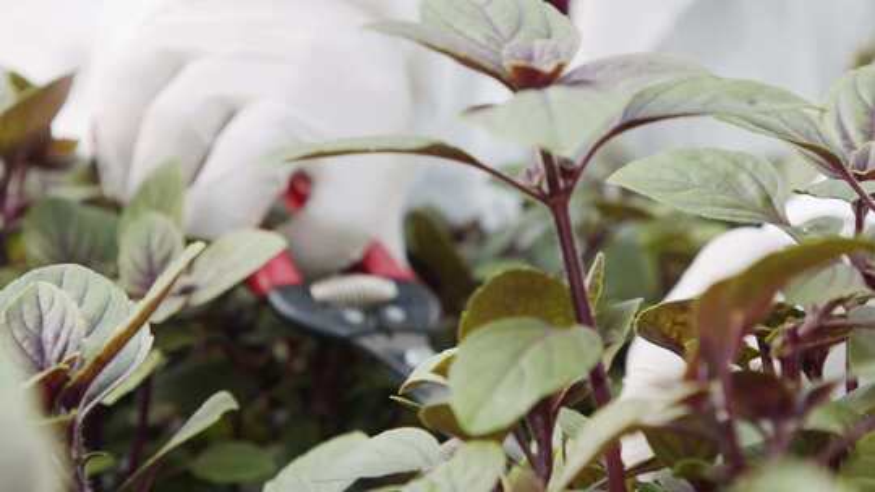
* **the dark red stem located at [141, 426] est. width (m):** 0.004
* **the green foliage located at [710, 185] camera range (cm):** 42.7
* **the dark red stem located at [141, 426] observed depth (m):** 0.586
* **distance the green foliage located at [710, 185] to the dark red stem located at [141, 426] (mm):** 247
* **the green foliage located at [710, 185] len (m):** 0.044
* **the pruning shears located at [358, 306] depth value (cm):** 64.0
